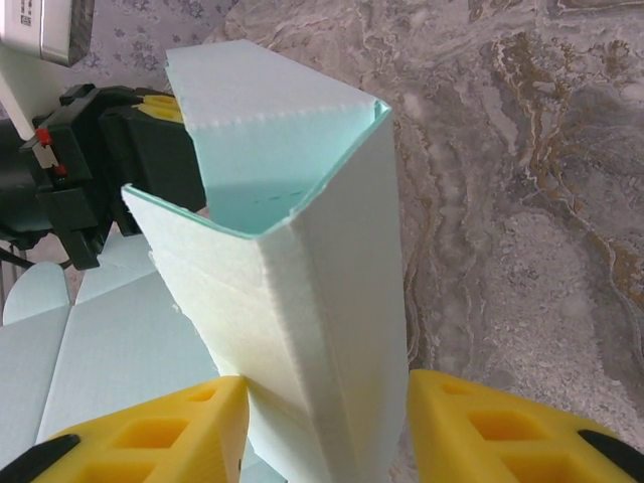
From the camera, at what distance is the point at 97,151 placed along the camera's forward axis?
0.174 metres

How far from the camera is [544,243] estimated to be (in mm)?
228

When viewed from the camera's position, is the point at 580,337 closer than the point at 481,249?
Yes

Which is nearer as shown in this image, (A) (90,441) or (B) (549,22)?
(A) (90,441)

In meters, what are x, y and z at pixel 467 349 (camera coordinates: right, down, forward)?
(0.082, 0.062, 0.224)

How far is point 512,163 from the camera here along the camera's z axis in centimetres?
26.0

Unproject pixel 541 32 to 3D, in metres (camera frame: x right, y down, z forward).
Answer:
(0.165, -0.158, 0.294)

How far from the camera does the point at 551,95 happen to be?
26.7 cm

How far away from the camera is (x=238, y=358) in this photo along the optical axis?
85 mm

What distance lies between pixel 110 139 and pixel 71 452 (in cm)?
15.4

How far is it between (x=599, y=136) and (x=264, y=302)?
0.261 metres

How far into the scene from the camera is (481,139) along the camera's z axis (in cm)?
28.0

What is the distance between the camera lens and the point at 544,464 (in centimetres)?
5.9

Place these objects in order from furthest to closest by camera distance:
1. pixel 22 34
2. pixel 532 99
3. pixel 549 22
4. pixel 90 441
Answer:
pixel 549 22, pixel 532 99, pixel 22 34, pixel 90 441

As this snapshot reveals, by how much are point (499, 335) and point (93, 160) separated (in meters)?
0.223

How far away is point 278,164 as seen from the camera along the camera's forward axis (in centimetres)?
7.7
